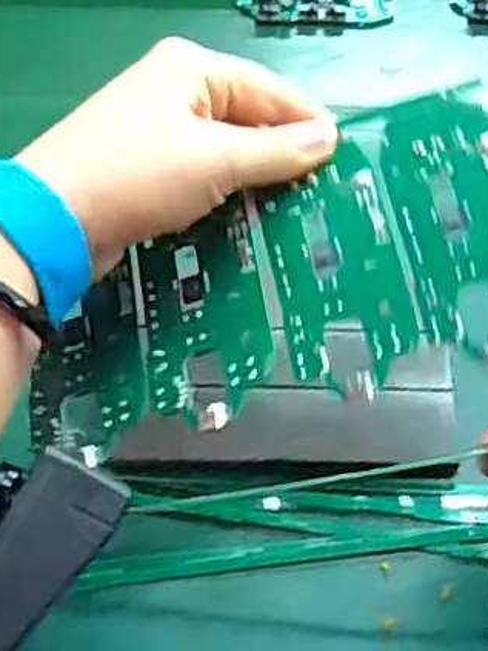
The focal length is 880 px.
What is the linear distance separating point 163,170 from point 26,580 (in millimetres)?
127

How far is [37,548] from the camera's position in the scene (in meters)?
0.26

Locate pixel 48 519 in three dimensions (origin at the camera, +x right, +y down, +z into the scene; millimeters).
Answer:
(-55, 55, 262)

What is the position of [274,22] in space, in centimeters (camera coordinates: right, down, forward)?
(1.9, -18.9, 54.1)

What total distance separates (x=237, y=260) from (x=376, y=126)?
0.07m

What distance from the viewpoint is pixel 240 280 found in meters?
0.31

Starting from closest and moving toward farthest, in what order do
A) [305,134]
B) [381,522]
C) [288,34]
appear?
[305,134] → [381,522] → [288,34]

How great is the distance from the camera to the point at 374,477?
38.8 centimetres

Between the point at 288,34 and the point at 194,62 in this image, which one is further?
the point at 288,34

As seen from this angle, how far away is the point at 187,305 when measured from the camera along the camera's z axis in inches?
12.54

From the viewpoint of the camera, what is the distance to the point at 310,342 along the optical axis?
1.015 ft

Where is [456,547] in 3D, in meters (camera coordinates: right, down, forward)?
(0.089, 0.092, 0.367)

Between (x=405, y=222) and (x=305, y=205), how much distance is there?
0.123 feet

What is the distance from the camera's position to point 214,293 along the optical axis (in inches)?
12.48

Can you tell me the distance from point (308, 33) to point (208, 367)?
0.31m

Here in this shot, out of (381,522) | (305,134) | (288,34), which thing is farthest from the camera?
(288,34)

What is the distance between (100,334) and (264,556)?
0.378ft

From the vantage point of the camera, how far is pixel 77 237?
0.894 ft

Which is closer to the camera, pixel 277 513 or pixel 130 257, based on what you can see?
pixel 130 257

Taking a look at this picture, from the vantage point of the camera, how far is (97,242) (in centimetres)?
28.1

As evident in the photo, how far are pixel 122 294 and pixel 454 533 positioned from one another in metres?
0.17

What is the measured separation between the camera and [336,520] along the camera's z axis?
37.5cm

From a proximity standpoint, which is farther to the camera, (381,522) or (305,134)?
(381,522)
